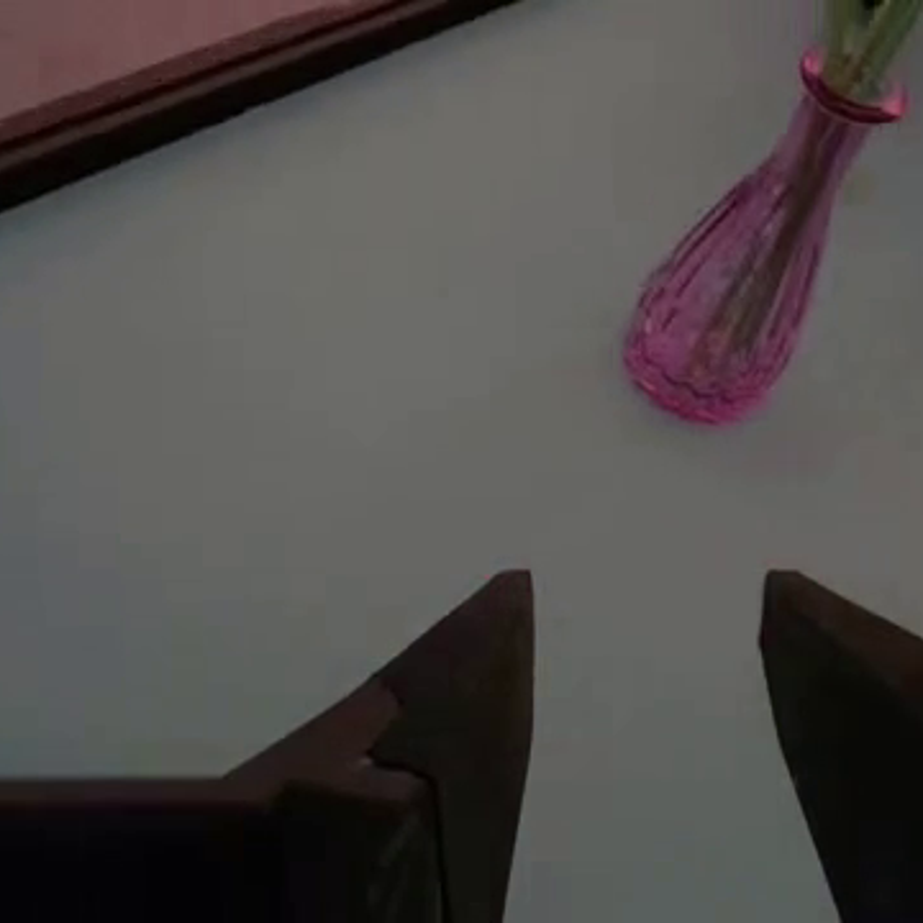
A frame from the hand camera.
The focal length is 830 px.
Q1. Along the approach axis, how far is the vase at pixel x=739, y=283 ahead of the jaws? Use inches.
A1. 8.4 inches

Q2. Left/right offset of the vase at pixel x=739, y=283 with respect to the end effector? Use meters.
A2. right: 0.049 meters

